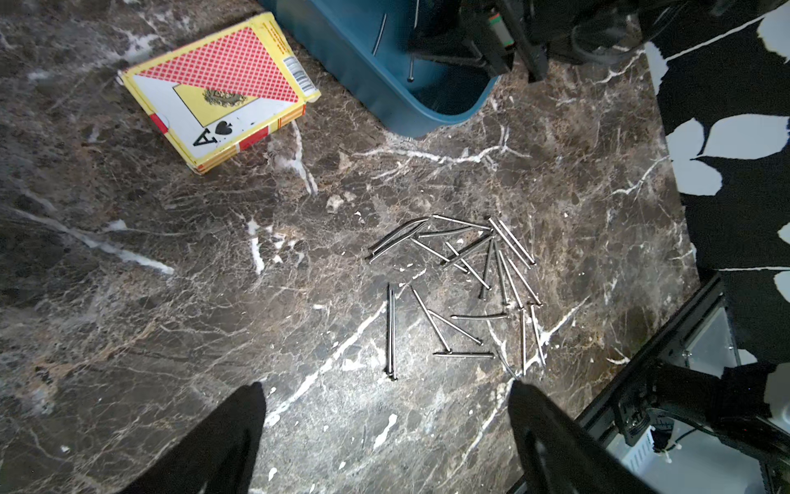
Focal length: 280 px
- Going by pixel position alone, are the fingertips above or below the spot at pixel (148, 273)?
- Below.
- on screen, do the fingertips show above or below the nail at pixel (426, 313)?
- Below.
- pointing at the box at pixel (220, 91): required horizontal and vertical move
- 4.5 inches to the left, 3.4 inches up.
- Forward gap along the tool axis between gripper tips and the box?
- 6.0 inches.
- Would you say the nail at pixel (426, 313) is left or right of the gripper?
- Right.
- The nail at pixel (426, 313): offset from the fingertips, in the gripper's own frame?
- 1.5 inches to the right, 3.6 inches down, 5.8 inches forward.
